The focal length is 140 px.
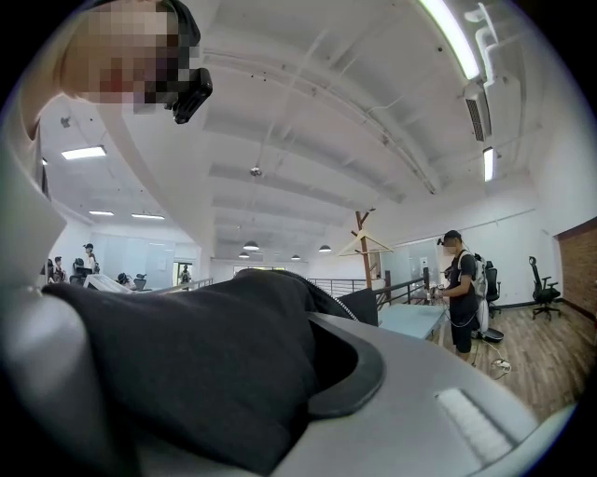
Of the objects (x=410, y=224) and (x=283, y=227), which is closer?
(x=410, y=224)

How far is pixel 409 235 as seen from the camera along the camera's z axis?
406.9 cm

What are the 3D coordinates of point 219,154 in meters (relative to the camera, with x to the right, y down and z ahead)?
(-1.668, -1.856, 2.490)

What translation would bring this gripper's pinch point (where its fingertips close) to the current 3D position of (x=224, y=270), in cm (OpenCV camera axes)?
(-369.7, 141.5, 642.3)

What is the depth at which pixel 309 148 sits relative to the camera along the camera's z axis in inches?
99.27

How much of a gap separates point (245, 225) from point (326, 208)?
11.097 feet

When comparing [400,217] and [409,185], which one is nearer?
[409,185]

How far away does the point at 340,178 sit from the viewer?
11.388 ft

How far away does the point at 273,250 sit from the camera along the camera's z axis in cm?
720.7

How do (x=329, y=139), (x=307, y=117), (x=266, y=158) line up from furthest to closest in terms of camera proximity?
(x=266, y=158)
(x=329, y=139)
(x=307, y=117)

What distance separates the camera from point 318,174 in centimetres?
337.6

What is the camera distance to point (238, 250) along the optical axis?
6.837 m

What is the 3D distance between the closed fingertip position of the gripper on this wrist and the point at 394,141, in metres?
3.003

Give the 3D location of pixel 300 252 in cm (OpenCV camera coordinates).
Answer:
(13.5, 62.9, 759.3)

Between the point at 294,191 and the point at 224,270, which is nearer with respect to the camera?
the point at 294,191

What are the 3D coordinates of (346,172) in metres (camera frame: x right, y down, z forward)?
(1.139, -1.625, 3.050)

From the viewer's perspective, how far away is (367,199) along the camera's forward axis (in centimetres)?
452.2

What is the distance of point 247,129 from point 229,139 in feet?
1.531

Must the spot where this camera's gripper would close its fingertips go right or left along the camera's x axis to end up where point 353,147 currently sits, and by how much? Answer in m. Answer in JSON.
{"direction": "right", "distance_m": 1.105}

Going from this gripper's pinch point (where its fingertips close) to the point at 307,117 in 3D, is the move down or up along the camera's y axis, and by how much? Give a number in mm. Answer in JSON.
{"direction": "up", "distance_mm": 2042}

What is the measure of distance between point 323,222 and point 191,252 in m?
5.666

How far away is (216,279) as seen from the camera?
6.257 meters

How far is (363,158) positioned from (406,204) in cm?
272.6

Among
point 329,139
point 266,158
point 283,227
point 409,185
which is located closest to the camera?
point 329,139

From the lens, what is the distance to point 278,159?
9.281 feet

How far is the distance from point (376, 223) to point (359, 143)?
3.582 m

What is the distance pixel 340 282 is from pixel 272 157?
5.987 metres
